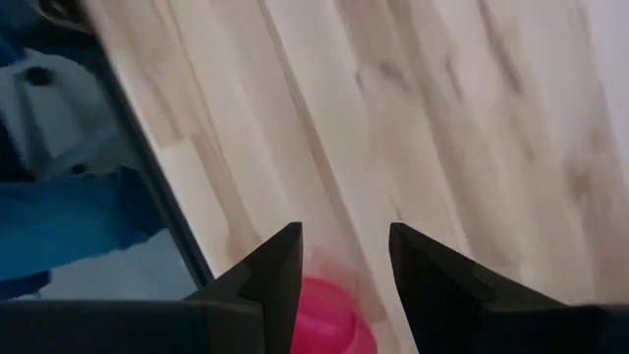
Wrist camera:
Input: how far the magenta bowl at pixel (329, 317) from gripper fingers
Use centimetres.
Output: I'd put it at 19.0 cm.
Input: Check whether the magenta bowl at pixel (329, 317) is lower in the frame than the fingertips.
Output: Yes.
